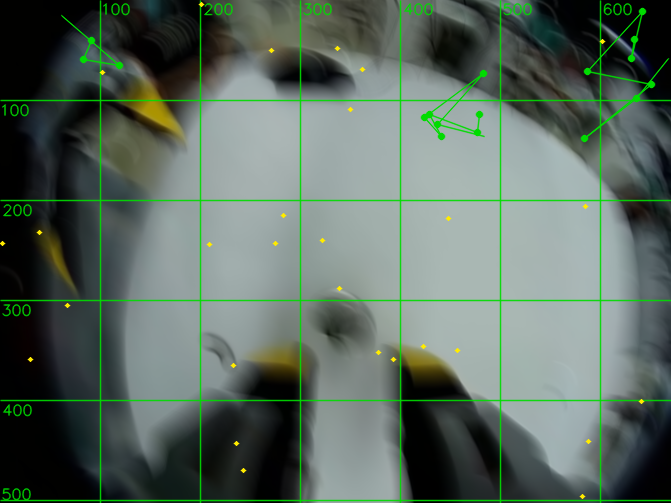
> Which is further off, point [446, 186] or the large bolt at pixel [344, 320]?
Point [446, 186].
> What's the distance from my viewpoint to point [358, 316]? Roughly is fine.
Around 106 mm.
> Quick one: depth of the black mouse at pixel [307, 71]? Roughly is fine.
Around 207 mm.
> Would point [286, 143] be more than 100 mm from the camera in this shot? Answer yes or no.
Yes.
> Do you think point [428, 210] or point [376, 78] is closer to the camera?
Point [428, 210].
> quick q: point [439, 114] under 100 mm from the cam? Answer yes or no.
No.
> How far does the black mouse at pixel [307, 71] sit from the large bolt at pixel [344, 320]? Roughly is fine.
Around 287 mm.
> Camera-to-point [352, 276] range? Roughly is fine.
Around 176 mm.
